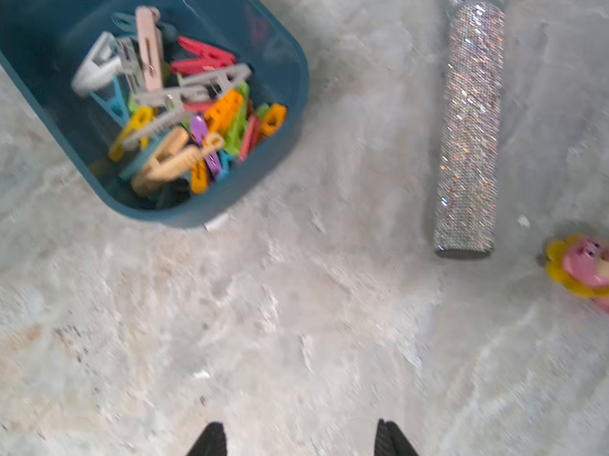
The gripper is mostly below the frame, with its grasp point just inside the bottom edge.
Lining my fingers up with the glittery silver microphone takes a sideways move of 13.0 cm right.
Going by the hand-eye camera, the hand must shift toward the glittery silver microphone up.
